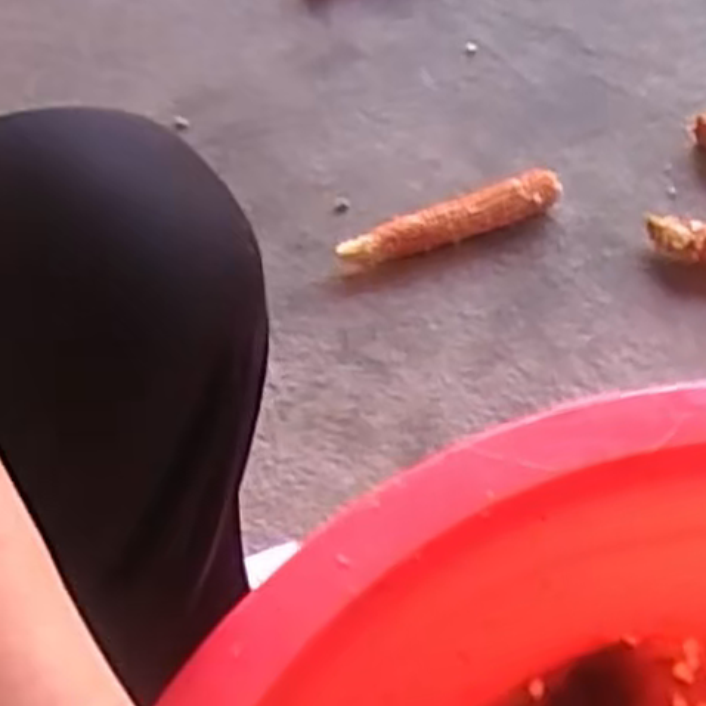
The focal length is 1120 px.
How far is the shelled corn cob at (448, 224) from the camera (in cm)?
85.3
